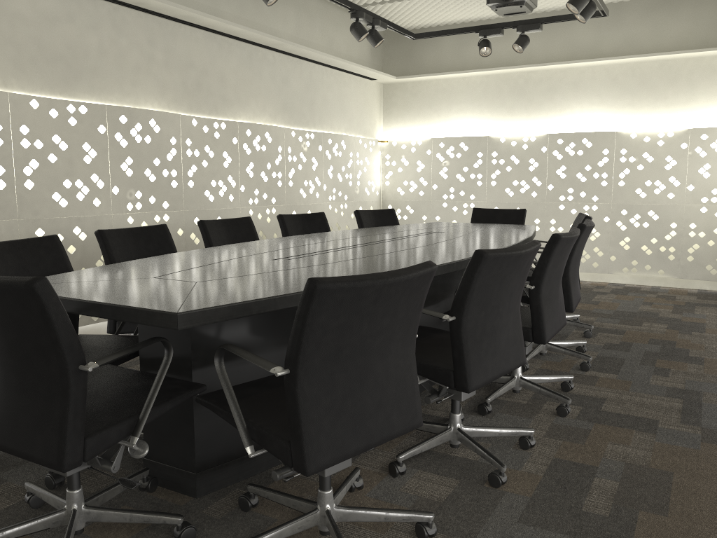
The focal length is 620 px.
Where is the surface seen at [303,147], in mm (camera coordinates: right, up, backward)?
(-489, 1080, -5519)

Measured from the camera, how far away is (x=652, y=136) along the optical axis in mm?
5495

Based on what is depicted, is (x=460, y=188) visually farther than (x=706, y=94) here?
Yes

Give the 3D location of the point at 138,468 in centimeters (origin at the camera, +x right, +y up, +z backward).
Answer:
(-74, -67, -208)

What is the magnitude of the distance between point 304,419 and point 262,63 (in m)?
4.22

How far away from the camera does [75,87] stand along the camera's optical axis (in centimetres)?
358

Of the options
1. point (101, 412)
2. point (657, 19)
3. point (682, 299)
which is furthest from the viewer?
point (657, 19)

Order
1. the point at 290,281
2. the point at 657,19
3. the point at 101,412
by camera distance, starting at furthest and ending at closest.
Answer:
the point at 657,19 > the point at 290,281 > the point at 101,412

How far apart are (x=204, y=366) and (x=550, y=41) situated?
17.3 feet

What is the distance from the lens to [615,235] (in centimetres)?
573

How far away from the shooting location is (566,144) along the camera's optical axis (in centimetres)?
583

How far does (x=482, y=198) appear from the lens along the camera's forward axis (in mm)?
6304

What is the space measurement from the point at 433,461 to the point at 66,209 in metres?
2.54

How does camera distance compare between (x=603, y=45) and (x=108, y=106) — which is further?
(x=603, y=45)

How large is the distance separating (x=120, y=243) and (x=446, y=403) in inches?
62.0

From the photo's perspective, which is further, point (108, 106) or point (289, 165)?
point (289, 165)

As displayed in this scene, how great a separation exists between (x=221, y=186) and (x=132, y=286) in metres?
2.92

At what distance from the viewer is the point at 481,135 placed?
6.37 m

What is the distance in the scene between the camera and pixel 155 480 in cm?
193

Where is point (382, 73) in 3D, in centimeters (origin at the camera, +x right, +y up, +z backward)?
(24, 197, -624)

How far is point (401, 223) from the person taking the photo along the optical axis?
6774 mm

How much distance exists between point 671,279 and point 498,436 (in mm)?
4090

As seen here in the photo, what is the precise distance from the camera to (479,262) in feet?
6.01
